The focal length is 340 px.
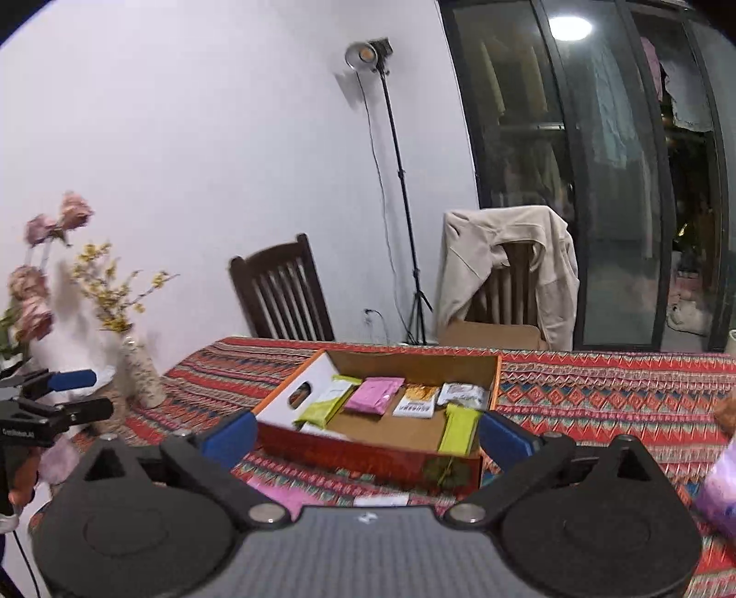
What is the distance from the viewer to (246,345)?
90.6cm

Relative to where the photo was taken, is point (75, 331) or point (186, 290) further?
point (186, 290)

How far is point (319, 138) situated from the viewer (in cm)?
136.2

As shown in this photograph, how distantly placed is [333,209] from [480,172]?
2.865 ft

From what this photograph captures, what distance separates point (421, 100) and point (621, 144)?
1304 mm

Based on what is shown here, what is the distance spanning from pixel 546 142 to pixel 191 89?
5.822ft

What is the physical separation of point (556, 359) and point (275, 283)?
3.057 ft

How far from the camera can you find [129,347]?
0.604m

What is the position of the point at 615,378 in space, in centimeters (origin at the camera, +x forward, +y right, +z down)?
(47.5, 42.5, 8.1)

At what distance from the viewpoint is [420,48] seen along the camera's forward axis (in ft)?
4.585

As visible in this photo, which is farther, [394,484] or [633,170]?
[633,170]

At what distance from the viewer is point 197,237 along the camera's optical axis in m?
0.894

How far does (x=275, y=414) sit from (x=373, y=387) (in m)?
0.169

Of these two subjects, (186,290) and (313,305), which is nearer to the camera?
(186,290)

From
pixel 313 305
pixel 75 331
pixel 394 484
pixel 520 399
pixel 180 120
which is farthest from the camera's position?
pixel 313 305

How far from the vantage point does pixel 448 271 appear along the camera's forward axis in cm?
126.0

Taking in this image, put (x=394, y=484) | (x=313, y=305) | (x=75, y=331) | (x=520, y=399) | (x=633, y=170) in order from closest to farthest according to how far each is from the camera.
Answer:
(x=394, y=484), (x=520, y=399), (x=75, y=331), (x=313, y=305), (x=633, y=170)

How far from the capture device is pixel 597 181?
159.7cm

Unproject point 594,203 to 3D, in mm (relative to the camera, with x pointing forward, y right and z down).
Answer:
(1651, 1373, -786)

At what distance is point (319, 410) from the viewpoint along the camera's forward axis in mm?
535

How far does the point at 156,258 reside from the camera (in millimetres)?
778

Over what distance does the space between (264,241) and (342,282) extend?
50.4cm

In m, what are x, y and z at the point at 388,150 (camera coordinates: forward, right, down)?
(1.651, 0.104, -0.977)
